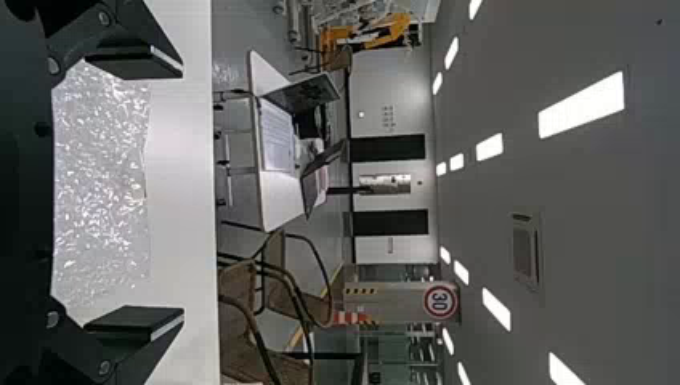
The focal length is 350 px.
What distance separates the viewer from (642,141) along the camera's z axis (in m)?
2.146

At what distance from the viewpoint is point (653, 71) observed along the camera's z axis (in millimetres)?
2050

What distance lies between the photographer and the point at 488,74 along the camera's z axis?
4787 mm

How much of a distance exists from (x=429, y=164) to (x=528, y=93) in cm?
393.7

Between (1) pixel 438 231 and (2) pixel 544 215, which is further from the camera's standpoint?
(1) pixel 438 231

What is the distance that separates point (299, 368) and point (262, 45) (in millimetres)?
2797

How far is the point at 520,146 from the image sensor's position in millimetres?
3890

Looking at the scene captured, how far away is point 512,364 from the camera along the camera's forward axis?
14.203 ft

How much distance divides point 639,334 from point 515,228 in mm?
1924

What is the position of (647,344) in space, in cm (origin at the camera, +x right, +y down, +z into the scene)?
(189.3, 96.0, 216.8)

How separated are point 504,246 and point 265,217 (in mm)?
4078

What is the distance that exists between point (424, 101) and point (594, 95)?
15.996 feet

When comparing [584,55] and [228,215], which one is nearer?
[228,215]

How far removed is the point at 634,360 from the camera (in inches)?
90.12

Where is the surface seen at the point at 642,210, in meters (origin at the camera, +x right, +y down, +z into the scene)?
(1.856, 0.124, 2.153)

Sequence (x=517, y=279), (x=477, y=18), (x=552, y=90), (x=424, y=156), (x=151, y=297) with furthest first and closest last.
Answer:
(x=424, y=156) → (x=477, y=18) → (x=517, y=279) → (x=552, y=90) → (x=151, y=297)

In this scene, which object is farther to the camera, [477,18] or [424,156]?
[424,156]

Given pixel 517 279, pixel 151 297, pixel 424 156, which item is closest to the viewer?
pixel 151 297

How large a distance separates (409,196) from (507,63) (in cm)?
392.8

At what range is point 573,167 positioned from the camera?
9.455 feet

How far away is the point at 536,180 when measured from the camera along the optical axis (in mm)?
3548

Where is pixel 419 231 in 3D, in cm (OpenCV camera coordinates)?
(163.8, 89.6, 765.9)

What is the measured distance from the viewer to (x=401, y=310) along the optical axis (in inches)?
233.98
